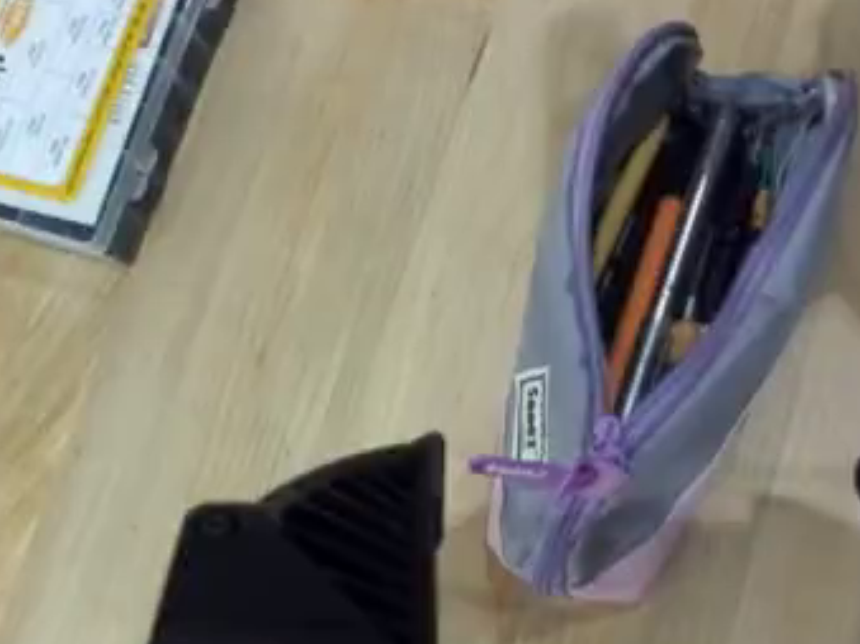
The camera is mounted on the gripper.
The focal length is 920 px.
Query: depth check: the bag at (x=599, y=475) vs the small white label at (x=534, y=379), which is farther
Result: the small white label
